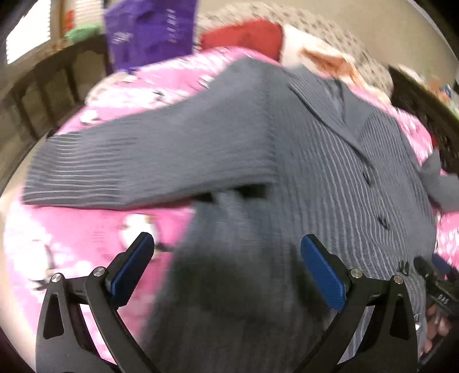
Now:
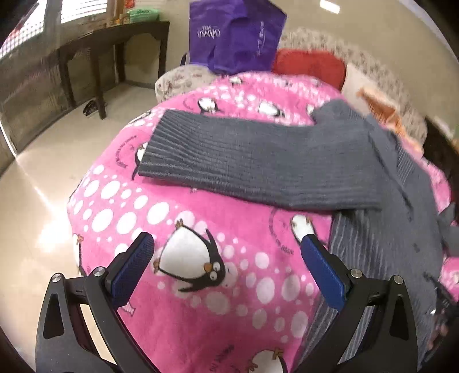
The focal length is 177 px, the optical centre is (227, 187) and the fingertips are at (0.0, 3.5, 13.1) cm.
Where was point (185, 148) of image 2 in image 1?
[46, 172]
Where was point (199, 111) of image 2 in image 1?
[82, 126]
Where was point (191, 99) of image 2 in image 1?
[78, 116]
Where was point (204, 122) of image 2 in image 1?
[75, 139]
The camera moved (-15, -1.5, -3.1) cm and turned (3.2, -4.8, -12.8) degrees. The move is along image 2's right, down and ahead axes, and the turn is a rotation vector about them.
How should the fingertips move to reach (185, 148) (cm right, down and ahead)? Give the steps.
Match in image 1: (46, 172)
Lens distortion: too large to triangulate
Estimated depth ≈ 17.6 cm
Right of the camera ≈ -4.3 cm
Down from the camera ≈ -4.1 cm
From the fingertips = (right, down, depth) - fingertips = (-4.3, -4.1, 17.6) - (0.0, 3.5, 13.1) = (-4.3, -7.6, 4.5) cm
If I closed now, would that point be between the fingertips? no
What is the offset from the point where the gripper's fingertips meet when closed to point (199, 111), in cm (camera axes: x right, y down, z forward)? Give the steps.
Match in image 1: (82, 126)
Lens distortion: too large to triangulate
Estimated depth ≈ 25.8 cm
Right of the camera ≈ -4.3 cm
Down from the camera ≈ -12.1 cm
From the fingertips = (right, down, depth) - fingertips = (-4.3, -12.1, 25.8) - (0.0, 3.5, 13.1) = (-4.3, -15.6, 12.7) cm
If I closed now, would that point be between the fingertips? no
